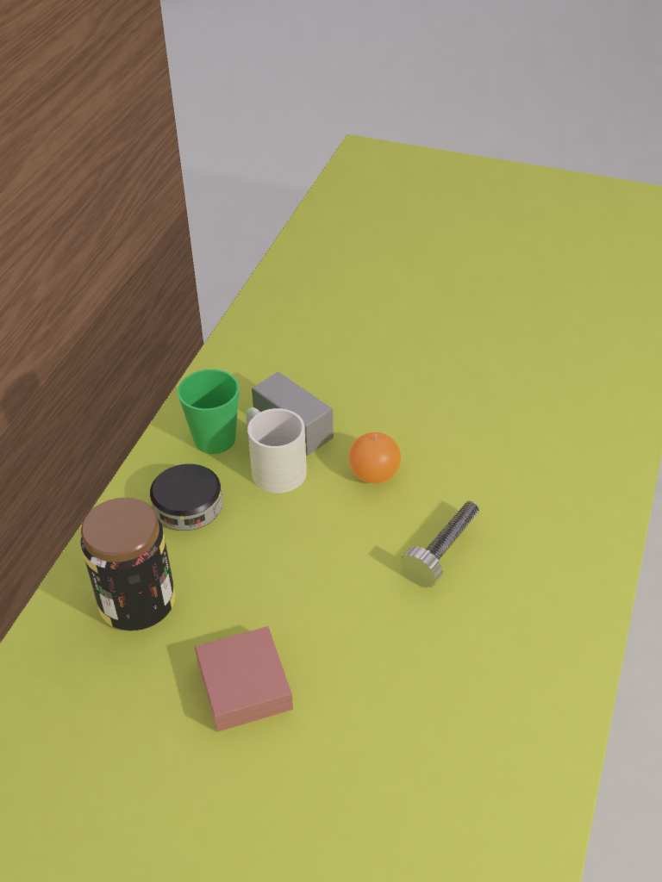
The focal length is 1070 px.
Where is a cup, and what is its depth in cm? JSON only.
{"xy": [210, 422], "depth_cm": 131.6}
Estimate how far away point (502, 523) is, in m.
1.28
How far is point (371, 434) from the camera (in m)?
1.30
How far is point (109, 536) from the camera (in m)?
1.10
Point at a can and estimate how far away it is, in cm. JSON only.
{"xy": [186, 497], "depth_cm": 126.6}
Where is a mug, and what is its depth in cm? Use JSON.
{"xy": [277, 461], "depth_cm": 127.7}
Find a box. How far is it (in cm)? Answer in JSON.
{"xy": [243, 679], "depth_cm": 109.2}
